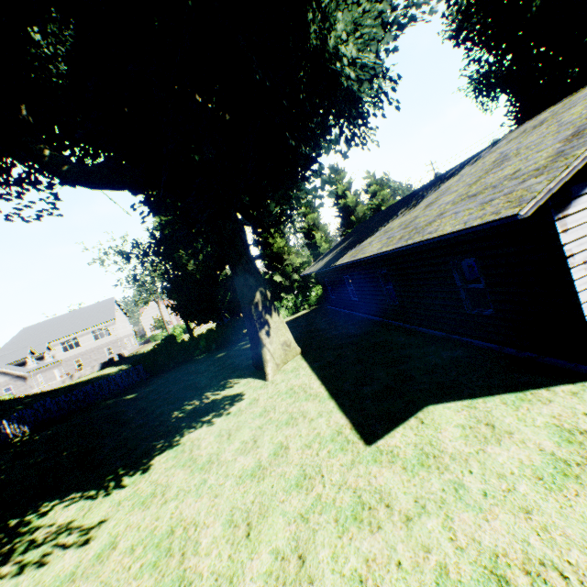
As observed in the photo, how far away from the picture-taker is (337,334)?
1605 centimetres

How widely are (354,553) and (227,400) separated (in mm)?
8964

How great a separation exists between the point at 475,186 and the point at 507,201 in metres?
2.91

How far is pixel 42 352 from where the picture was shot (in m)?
46.7

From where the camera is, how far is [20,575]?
635cm

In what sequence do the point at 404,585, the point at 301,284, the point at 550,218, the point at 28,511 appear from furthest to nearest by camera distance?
the point at 301,284
the point at 28,511
the point at 550,218
the point at 404,585

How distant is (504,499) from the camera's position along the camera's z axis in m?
4.06

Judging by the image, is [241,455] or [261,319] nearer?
[241,455]

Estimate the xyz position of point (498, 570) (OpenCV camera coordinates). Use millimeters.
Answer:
(2323, 3134, 3326)

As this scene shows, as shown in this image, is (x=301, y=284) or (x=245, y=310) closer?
(x=245, y=310)

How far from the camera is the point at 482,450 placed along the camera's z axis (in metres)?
4.98

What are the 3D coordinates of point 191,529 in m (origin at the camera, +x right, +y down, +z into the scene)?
(-2.01, 4.64, 5.76)

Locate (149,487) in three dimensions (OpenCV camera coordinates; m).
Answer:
(-3.85, 5.20, 7.88)

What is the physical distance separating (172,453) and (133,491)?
4.83 feet

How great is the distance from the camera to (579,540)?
3309 mm

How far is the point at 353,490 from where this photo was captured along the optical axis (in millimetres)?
5203

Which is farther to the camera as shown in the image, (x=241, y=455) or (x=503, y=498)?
(x=241, y=455)

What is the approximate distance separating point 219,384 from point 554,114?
53.2ft

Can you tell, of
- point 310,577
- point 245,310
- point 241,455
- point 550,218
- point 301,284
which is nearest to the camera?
point 310,577

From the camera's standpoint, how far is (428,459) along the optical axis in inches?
207

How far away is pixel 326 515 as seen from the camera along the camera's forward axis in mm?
4898

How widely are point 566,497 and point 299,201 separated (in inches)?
721

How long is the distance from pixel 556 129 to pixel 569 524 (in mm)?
7777
